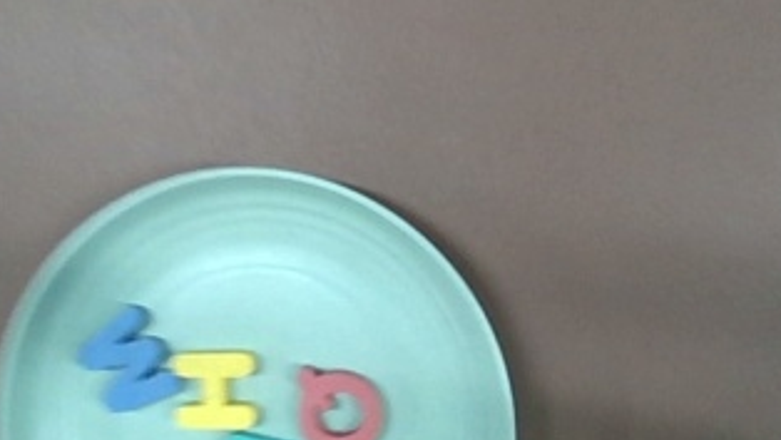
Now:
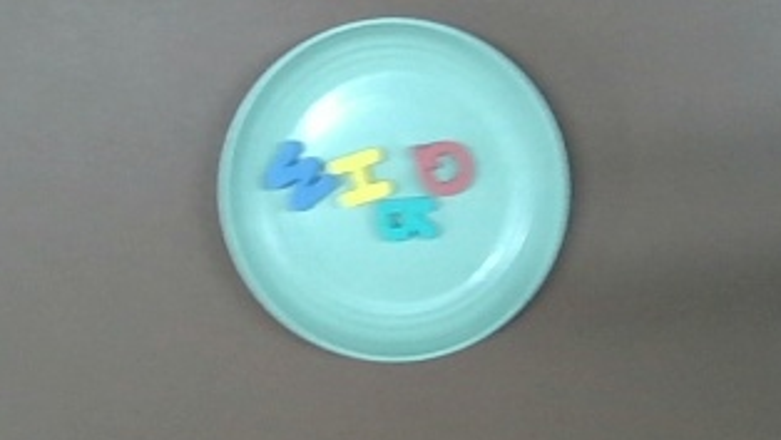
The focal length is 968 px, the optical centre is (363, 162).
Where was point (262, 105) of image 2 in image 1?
[104, 244]
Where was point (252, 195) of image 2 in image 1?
[58, 367]
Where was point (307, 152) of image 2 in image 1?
[152, 329]
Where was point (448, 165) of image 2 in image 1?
[346, 407]
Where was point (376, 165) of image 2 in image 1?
[242, 378]
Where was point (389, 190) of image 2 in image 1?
[251, 420]
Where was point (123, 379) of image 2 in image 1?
out of view
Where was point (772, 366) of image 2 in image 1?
out of view
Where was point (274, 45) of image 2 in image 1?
[150, 163]
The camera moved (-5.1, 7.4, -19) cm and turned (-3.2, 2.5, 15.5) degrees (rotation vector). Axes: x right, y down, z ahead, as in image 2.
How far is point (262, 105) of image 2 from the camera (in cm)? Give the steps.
In image 1: (104, 244)
Lens distortion: small
Without the rotation = (104, 244) rotated by (3.2, -2.5, -15.5) degrees = (85, 263)
Disparity in x = 85 - 262 = -177 px
Pixels from centre = 85 - 363 = -278 px
Depth = (focal length × move right - pixels from centre × move ahead) / disparity = (968 × (-5.1) - (-278) × (-19)) / (-177) = (-4936.8 - 5282) / (-177) = -10218.8 / (-177) = 57.7 cm
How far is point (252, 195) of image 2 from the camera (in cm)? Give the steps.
In image 1: (58, 367)
Lens distortion: small
Without the rotation = (58, 367) rotated by (3.2, -2.5, -15.5) degrees = (75, 394)
Disparity in y = 394 - 195 = 199 px
Pixels from centre = 394 - 162 = 232 px
Depth = (focal length × move down - pixels from centre × move ahead) / disparity = (968 × 7.4 - 232 × (-19)) / 199 = (7163.2 - (-4408)) / 199 = 11571.2 / 199 = 58.1 cm
